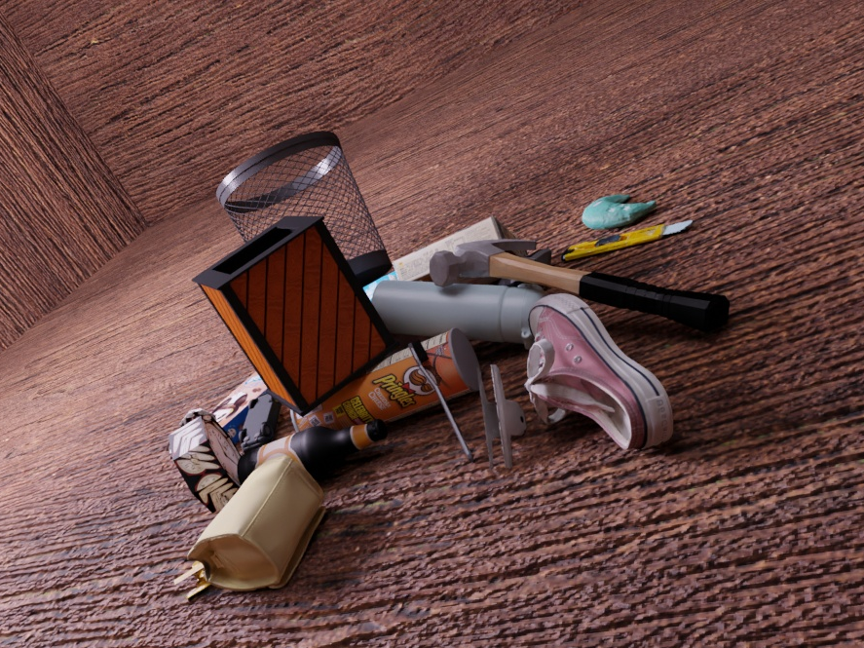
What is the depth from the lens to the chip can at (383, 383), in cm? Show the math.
Opposite edges: (293, 424), (476, 354)
Real span across the line of sight: about 22.6 cm
Span in pixels = sqrt((476 - 293)^2 + (424 - 354)^2) = 196 px
Focal length: about 890 px
Distance = focal length * real span / span in pixels = 890 * 22.6 / 196 = 102.6 cm
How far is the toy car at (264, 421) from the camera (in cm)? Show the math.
Opposite edges: (266, 391), (254, 448)
Real span across the line of sight: about 7.8 cm
Span in pixels = sqrt((266 - 254)^2 + (448 - 391)^2) = 58 px
Distance = focal length * real span / span in pixels = 890 * 7.8 / 58 = 119.7 cm
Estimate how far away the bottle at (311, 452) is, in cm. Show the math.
Opposite edges: (242, 454), (383, 438)
Real span across the line of sight: about 16.1 cm
Span in pixels = sqrt((383 - 242)^2 + (454 - 438)^2) = 142 px
Distance = focal length * real span / span in pixels = 890 * 16.1 / 142 = 100.9 cm
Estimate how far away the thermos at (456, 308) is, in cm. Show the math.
Opposite edges: (370, 299), (531, 311)
Real span across the line of sight: about 18.9 cm
Span in pixels = sqrt((531 - 370)^2 + (311 - 299)^2) = 161 px
Distance = focal length * real span / span in pixels = 890 * 18.9 / 161 = 104.5 cm
